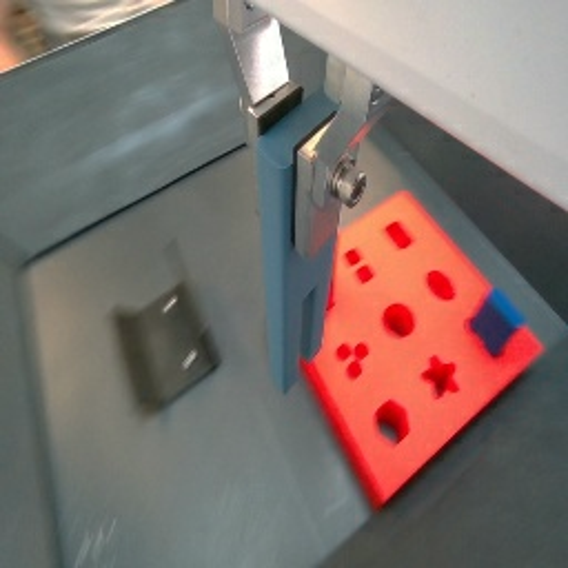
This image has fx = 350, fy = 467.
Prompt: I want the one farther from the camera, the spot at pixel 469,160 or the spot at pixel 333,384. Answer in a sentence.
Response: Of the spot at pixel 469,160 and the spot at pixel 333,384, the more distant from the viewpoint is the spot at pixel 469,160.

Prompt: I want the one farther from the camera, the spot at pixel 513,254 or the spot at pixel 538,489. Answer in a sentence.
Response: Of the spot at pixel 513,254 and the spot at pixel 538,489, the more distant from the viewpoint is the spot at pixel 513,254.

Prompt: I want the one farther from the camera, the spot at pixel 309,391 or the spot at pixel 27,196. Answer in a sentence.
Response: Of the spot at pixel 309,391 and the spot at pixel 27,196, the more distant from the viewpoint is the spot at pixel 27,196.

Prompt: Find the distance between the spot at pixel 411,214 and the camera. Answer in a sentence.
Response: The image puts the spot at pixel 411,214 at a depth of 482 mm.

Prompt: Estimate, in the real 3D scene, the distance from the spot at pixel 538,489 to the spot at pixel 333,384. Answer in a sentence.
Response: Taking depth into account, the spot at pixel 538,489 and the spot at pixel 333,384 are 193 mm apart.

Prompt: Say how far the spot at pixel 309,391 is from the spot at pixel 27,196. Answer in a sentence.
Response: The spot at pixel 309,391 and the spot at pixel 27,196 are 503 mm apart.

